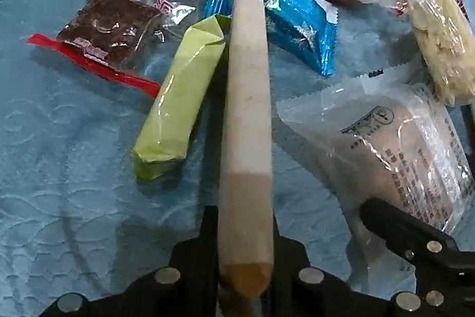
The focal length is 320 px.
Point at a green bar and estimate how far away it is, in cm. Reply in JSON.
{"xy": [180, 90], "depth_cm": 12.3}
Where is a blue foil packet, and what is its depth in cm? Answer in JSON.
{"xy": [286, 18], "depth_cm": 15.4}
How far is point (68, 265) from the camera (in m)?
0.130
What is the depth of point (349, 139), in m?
0.138
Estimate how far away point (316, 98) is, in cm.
15.4
